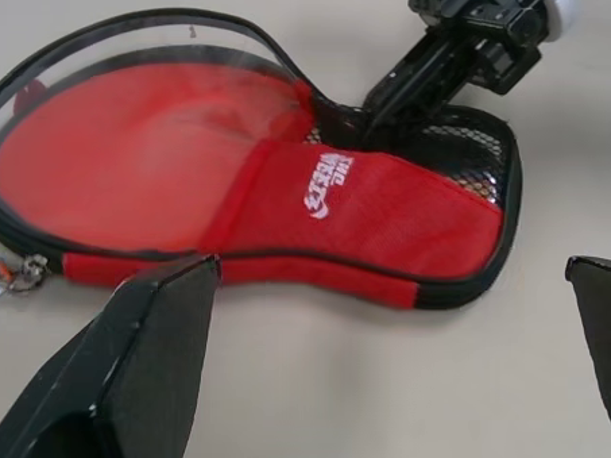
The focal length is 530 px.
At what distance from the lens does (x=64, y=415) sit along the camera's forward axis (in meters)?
0.060

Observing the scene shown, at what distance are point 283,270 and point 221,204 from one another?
47 mm

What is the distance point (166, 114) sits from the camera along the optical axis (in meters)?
0.288

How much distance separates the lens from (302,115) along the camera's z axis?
287 millimetres

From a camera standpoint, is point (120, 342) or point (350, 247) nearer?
point (120, 342)

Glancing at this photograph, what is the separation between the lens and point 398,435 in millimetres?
183

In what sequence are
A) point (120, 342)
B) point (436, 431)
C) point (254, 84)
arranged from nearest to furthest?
point (120, 342) → point (436, 431) → point (254, 84)

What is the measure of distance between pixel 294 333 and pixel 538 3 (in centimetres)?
17.0

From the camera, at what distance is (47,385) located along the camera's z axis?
64 mm

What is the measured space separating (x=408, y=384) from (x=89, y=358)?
150 millimetres

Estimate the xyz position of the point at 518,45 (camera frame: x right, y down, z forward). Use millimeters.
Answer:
(91, -79, 219)

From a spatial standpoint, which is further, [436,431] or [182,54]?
[182,54]

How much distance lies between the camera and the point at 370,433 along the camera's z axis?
18.5cm

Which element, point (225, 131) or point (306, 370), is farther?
point (225, 131)

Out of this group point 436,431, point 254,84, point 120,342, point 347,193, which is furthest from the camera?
point 254,84

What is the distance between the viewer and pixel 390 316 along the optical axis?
0.215 m

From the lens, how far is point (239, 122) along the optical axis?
0.936ft

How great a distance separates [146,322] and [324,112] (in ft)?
0.732

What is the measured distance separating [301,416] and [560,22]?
19.2cm

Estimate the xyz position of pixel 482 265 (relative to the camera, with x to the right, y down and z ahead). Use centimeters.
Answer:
(7.3, 1.5, 21.5)

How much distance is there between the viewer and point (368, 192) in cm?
23.3

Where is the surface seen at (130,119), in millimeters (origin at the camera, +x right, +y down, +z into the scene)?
(-91, -57, 285)
